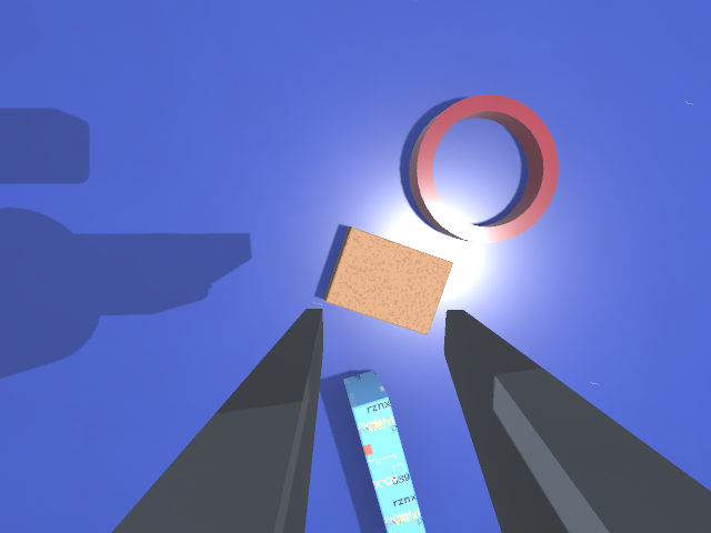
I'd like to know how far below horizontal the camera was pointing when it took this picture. Around 82°.
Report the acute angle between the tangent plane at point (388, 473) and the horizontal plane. Around 0°.
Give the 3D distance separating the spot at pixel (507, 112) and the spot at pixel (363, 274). Around 14.2 centimetres.
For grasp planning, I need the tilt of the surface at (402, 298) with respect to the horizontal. Around 0°.
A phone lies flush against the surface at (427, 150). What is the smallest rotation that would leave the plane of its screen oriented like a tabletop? Around 1°.
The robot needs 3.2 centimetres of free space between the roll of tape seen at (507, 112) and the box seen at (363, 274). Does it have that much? No.
